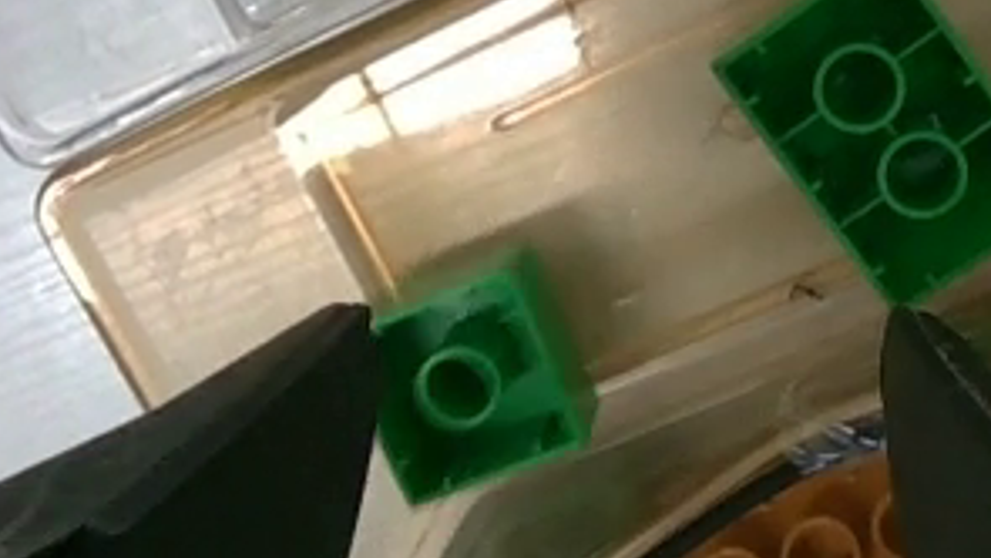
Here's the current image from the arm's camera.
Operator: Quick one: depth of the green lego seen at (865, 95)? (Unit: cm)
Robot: About 19.5 cm.
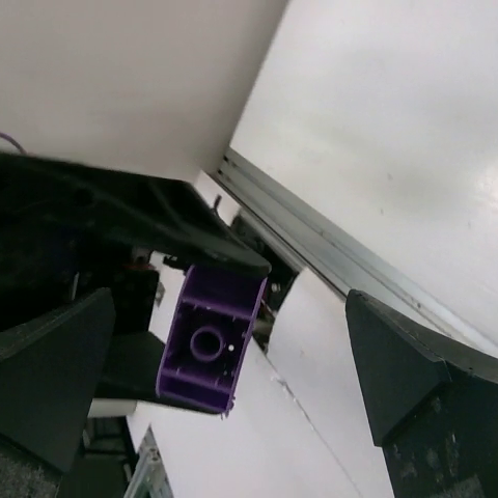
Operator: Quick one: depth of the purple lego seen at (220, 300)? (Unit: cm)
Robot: About 16.6 cm.
